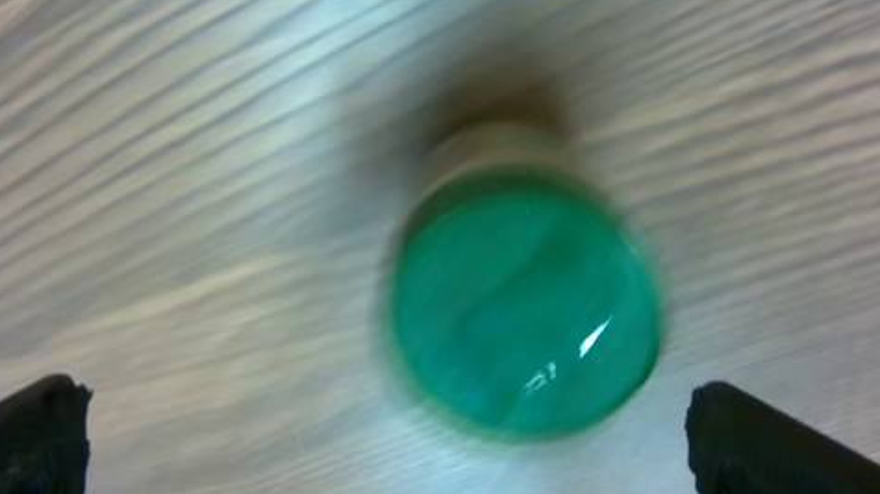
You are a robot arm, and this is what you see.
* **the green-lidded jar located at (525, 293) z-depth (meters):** 0.14
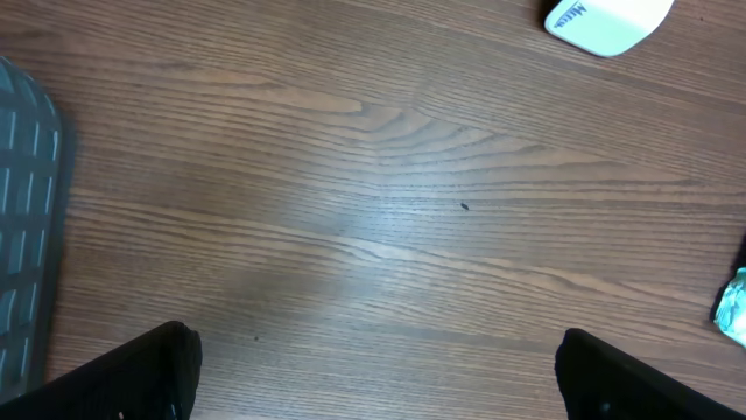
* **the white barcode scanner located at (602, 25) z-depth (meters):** 0.34
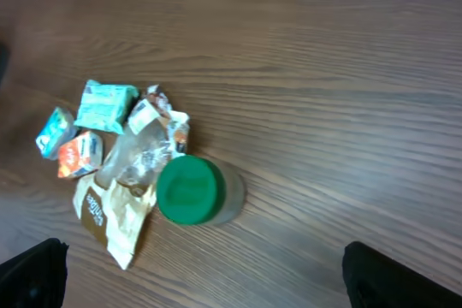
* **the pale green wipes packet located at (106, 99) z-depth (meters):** 0.41
